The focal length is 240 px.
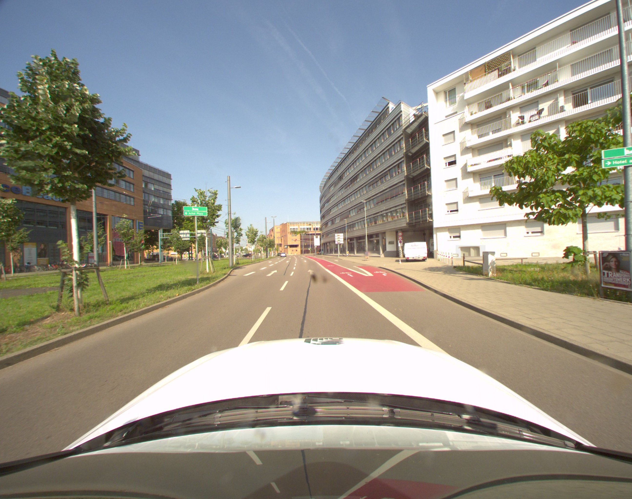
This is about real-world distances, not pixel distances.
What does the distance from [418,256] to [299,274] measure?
567 inches

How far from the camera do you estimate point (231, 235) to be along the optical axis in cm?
2530

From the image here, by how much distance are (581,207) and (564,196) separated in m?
0.92

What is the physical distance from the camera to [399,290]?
9.12m

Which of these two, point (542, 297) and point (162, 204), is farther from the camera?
point (162, 204)

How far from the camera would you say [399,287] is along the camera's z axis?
983 centimetres

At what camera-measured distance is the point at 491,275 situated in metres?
10.4

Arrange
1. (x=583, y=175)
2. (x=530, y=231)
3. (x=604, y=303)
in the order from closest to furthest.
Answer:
(x=604, y=303) → (x=583, y=175) → (x=530, y=231)

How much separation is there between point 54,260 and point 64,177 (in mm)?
50369

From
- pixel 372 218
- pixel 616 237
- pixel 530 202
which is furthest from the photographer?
pixel 372 218

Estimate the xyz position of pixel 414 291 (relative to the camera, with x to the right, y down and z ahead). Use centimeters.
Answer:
(351, 158, 882)

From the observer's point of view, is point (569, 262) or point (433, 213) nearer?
point (569, 262)

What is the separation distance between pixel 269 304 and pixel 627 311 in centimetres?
787

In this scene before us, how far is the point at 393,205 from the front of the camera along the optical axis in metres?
36.3

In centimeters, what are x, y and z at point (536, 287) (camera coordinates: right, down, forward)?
(683, 122, 748)

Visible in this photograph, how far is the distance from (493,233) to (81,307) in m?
31.6

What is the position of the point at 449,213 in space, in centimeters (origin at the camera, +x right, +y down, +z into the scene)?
(1528, -409, 2803)

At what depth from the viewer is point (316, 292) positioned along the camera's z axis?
889 centimetres

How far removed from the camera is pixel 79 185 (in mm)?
5655

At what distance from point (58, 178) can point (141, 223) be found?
6568 cm

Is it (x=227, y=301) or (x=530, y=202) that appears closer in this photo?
(x=227, y=301)

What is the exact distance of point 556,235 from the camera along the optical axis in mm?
21992

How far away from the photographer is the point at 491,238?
25521 millimetres
